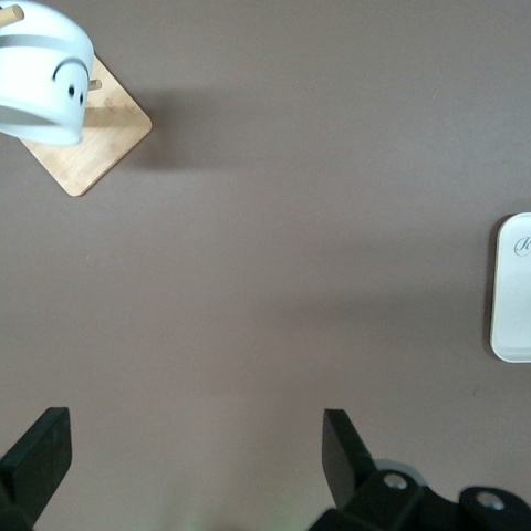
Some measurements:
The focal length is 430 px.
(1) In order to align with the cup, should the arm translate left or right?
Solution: left
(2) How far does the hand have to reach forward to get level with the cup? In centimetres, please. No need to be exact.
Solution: 18 centimeters
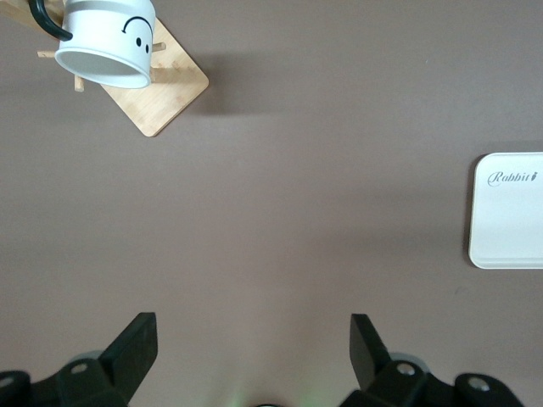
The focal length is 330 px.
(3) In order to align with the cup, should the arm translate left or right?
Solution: left
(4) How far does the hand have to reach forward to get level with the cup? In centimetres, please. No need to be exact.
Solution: 18 centimeters
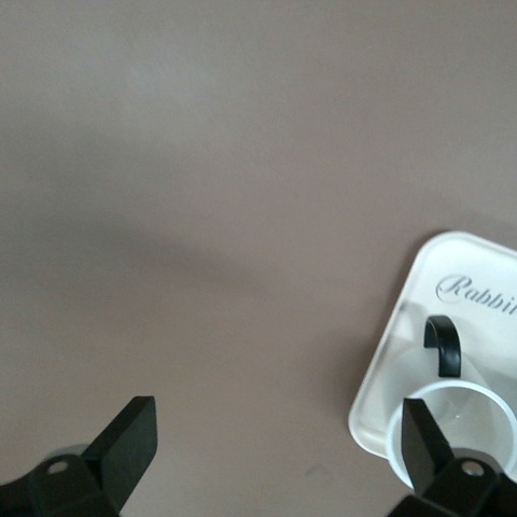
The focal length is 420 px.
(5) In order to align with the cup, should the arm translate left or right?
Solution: right
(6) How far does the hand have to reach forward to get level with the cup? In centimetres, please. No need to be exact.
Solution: 20 centimeters
